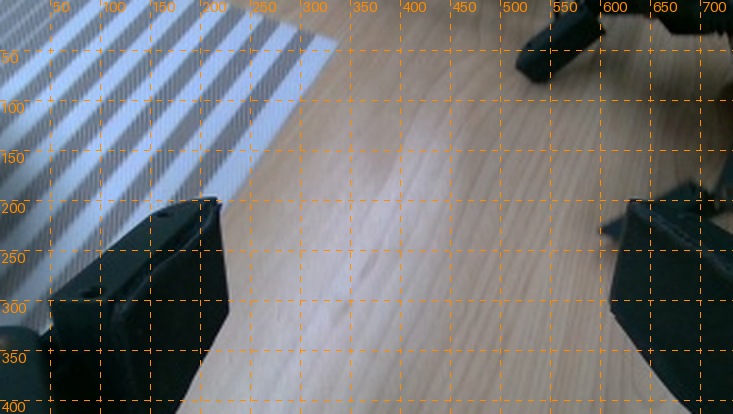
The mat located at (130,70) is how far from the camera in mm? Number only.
278
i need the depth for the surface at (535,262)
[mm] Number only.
214
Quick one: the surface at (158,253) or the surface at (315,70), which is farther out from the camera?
surface at (315,70)
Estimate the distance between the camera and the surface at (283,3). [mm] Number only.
297
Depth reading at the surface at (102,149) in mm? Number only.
254
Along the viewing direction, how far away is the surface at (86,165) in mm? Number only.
250
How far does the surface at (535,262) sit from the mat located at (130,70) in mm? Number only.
231
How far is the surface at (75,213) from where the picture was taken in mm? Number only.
237
